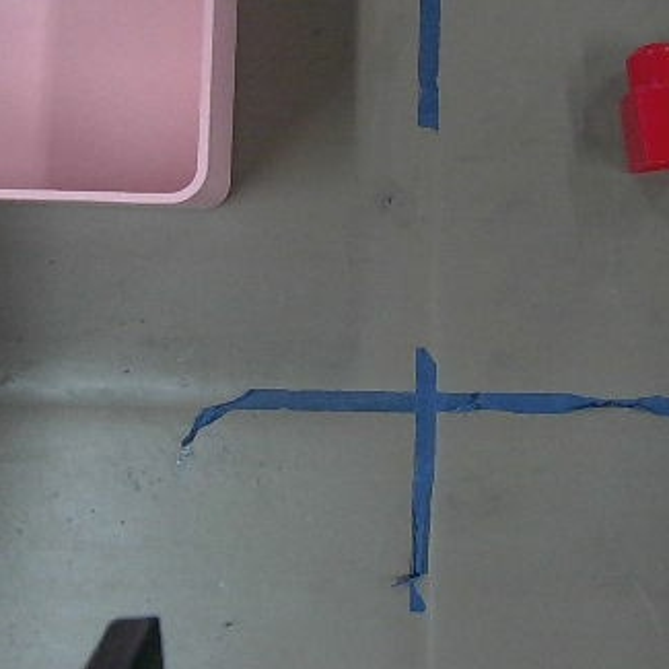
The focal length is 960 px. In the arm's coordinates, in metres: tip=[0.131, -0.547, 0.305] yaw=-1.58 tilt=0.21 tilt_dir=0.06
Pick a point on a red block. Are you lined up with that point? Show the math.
Red block: pixel (665, 116)
Spot straight below the gripper: (417, 468)
Offset right in the image ≈ 0.117 m
Offset up in the image ≈ 0.160 m
Image right, in the arm's axes = (cos(yaw), sin(yaw)) = (cos(-1.58), sin(-1.58)) = (-0.009, -1.000)
Image up, in the arm's axes = (-sin(yaw), cos(yaw)) = (1.000, -0.009)
Move = offset right · image right + offset up · image up = 0.117 · (-0.009, -1.000) + 0.160 · (1.000, -0.009) = (0.159, -0.118) m
Goal = tip + move = (0.131, -0.547) + (0.159, -0.118) = (0.290, -0.665) m
Length of the move = √(0.159² + (-0.118)²) = 0.198 m
Lined up (within 0.02 m)? 0.198 ≥ 0.02, so no
